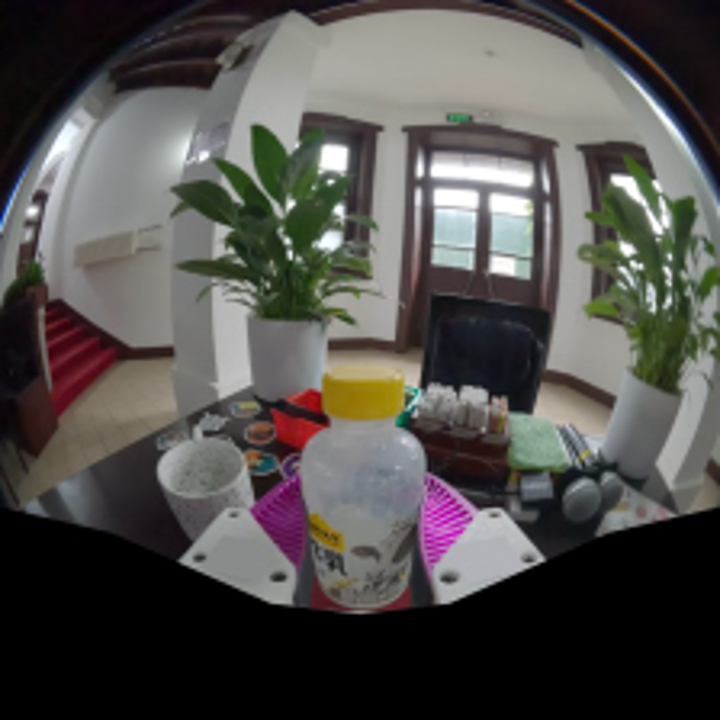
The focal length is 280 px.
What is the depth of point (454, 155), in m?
2.753
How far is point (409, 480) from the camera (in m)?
0.098
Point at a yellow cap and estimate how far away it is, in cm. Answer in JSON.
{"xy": [348, 390], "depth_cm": 9.9}
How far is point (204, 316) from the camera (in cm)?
109.7
